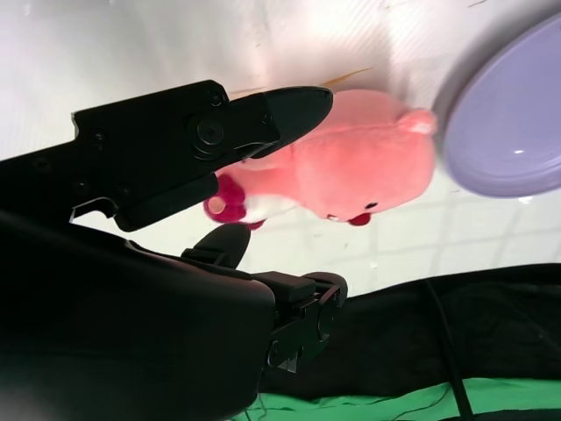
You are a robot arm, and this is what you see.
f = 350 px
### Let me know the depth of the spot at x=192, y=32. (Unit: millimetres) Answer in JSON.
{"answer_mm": 253}

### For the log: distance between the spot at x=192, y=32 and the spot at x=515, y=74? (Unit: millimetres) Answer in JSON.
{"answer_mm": 260}

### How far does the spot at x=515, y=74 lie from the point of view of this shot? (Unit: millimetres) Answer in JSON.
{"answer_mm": 279}

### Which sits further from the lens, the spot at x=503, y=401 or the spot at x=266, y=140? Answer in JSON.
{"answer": "spot at x=503, y=401"}

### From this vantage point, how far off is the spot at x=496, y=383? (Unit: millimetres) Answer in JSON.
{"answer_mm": 664}

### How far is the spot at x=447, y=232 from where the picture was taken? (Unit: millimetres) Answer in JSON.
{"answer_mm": 444}

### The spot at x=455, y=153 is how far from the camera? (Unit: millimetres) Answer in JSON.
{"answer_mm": 331}

